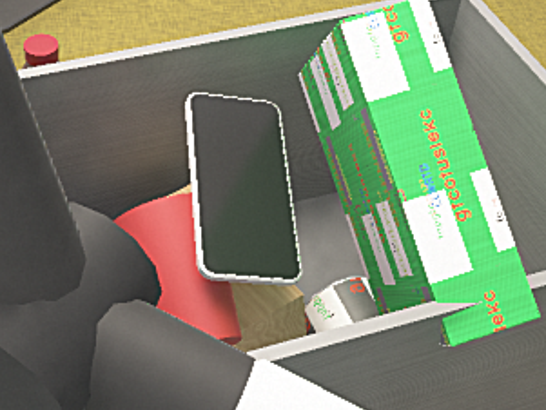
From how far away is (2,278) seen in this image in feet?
1.04

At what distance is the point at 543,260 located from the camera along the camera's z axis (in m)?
0.86

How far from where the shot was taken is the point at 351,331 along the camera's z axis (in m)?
0.62

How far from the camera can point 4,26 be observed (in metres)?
1.12

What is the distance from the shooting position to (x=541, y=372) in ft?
2.49

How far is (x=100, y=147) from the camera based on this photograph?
0.84 m

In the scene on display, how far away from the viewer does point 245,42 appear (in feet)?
2.68

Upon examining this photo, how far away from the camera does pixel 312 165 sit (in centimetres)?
96.3
